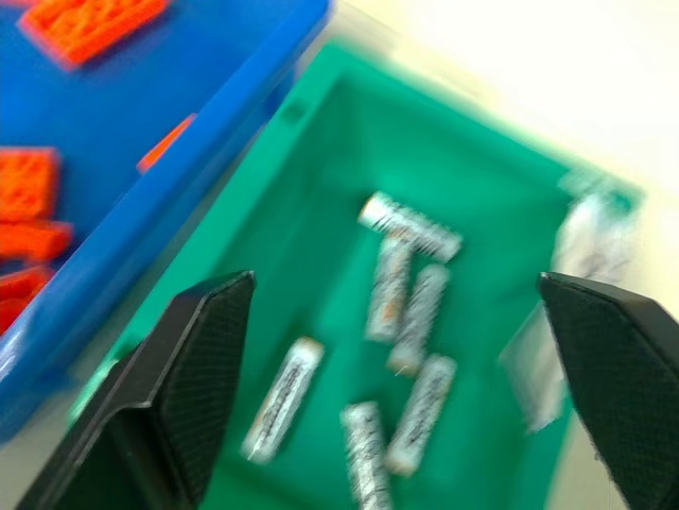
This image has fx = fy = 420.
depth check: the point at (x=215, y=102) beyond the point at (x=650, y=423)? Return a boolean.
True
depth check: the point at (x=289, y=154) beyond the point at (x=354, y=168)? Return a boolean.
False
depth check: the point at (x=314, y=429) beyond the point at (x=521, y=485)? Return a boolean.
True
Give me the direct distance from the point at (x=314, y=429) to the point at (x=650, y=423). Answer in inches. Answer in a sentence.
It comes to 5.3 inches.
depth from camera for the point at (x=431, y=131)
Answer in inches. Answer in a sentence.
The depth is 6.6 inches.
